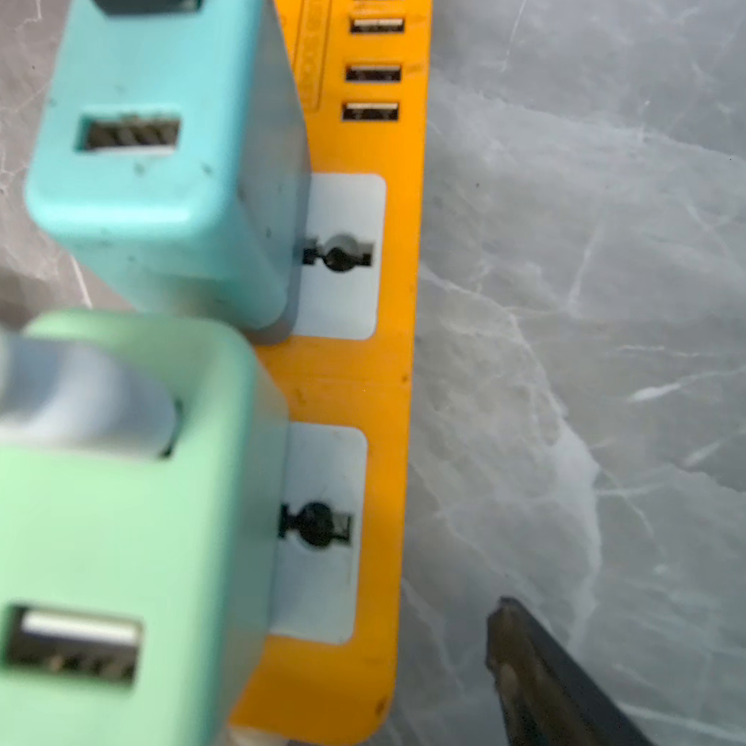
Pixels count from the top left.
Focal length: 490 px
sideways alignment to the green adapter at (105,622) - 21 mm to the left
